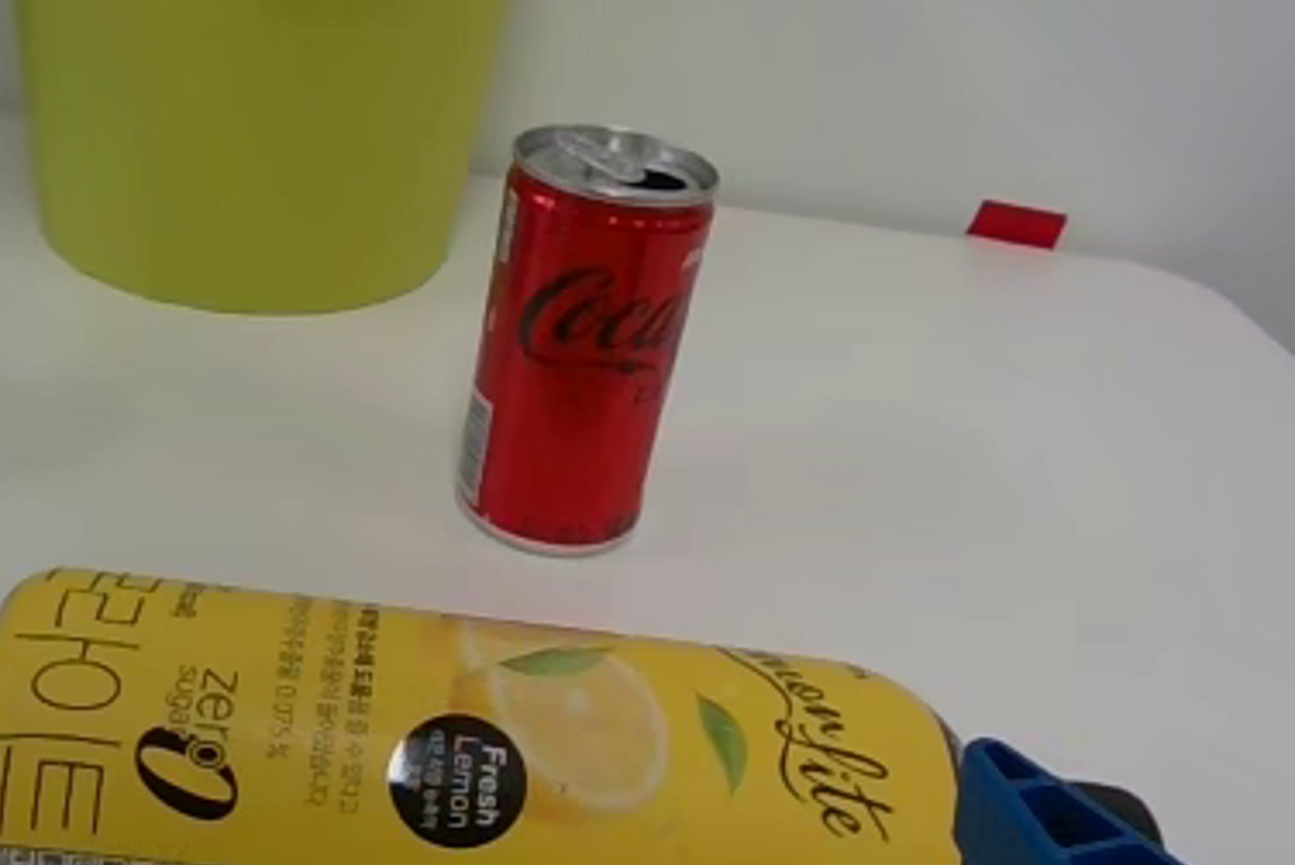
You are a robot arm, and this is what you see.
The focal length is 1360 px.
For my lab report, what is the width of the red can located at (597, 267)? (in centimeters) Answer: ~4.9 centimeters
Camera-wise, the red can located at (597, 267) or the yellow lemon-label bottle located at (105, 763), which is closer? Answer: the yellow lemon-label bottle
